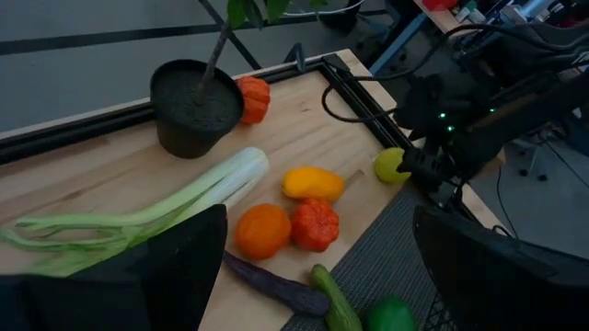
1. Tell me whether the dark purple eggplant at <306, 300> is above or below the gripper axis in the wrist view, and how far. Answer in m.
About 0.236 m down.
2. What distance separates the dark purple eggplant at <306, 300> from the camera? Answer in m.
Estimated at 0.384 m.
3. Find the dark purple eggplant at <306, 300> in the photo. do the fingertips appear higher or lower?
The fingertips are higher in the photo.
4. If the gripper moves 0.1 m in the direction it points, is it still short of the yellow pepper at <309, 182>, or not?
yes
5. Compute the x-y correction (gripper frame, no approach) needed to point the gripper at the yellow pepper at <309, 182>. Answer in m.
Move the gripper 0.009 m right and 0.126 m down.
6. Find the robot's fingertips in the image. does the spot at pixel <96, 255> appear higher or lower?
In the image, the spot at pixel <96, 255> appears lower than the robot's fingertips.
